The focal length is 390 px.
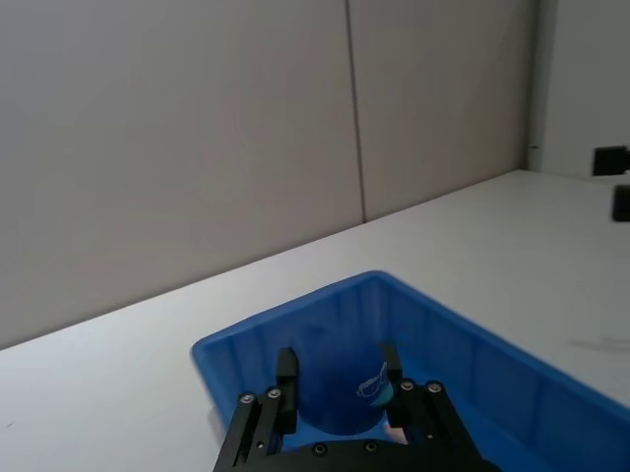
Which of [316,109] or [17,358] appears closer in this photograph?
[17,358]

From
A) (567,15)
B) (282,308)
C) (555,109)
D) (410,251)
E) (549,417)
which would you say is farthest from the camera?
(555,109)

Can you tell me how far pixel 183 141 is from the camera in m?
0.466

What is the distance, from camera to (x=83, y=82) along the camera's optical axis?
39.9 centimetres

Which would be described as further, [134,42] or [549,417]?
[134,42]

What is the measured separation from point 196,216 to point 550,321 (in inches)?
16.31

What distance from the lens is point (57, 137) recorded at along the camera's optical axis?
1.308 ft

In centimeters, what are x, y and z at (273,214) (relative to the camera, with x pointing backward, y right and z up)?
(-55.8, -6.2, 2.2)

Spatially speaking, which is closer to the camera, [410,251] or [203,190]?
[203,190]

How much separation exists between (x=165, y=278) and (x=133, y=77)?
0.799 feet

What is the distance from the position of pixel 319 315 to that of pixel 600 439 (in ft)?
0.630

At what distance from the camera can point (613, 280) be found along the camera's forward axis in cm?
41.7

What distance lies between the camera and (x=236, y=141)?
0.501 metres

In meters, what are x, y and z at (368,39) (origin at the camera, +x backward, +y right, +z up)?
(-0.564, 0.076, 0.278)

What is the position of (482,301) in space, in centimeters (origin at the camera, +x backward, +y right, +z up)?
(-41.0, 17.6, -7.6)

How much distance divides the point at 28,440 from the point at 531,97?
0.922 m

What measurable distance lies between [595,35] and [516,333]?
0.588 meters

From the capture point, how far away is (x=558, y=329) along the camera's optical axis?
0.354 meters

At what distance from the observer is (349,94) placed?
57.3 cm

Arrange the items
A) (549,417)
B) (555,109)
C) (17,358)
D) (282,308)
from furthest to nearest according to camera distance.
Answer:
1. (555,109)
2. (17,358)
3. (282,308)
4. (549,417)

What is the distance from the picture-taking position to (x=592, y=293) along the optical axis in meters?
0.399

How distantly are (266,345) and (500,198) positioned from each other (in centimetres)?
55.5

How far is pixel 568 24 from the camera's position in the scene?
2.222ft
